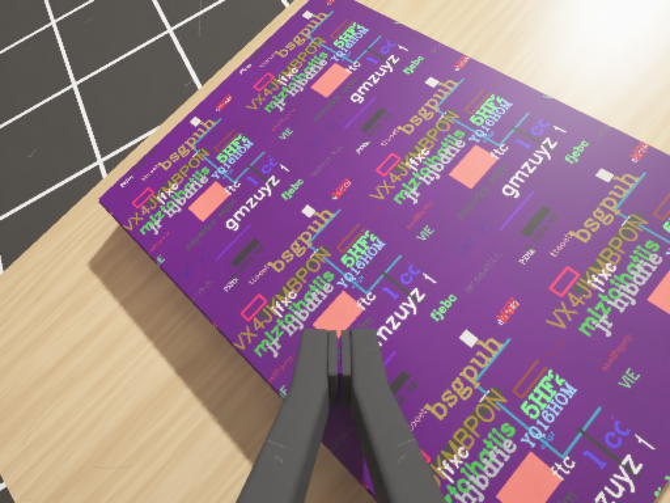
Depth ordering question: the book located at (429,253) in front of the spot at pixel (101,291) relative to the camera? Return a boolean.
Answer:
True
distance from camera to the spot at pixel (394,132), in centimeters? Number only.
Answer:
16.3
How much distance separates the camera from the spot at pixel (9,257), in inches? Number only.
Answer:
7.9
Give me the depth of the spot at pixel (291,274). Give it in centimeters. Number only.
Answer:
15.0
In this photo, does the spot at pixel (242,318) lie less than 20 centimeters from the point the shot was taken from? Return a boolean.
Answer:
True
